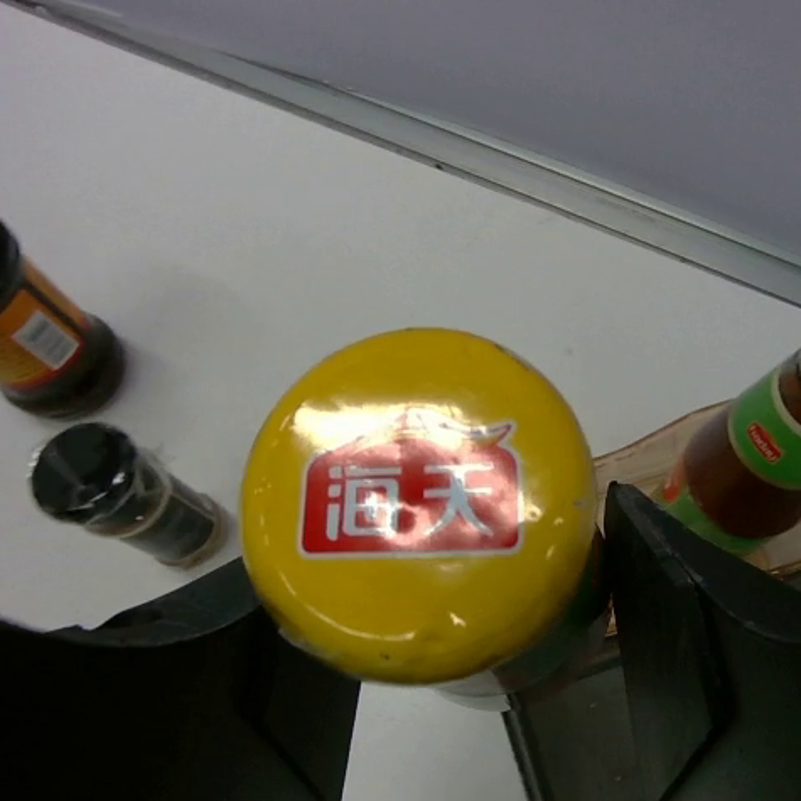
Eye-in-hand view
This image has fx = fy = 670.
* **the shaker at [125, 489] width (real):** 0.037 metres
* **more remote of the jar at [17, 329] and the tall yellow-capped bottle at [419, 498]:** the jar
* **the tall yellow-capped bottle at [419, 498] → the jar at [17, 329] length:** 0.329 metres
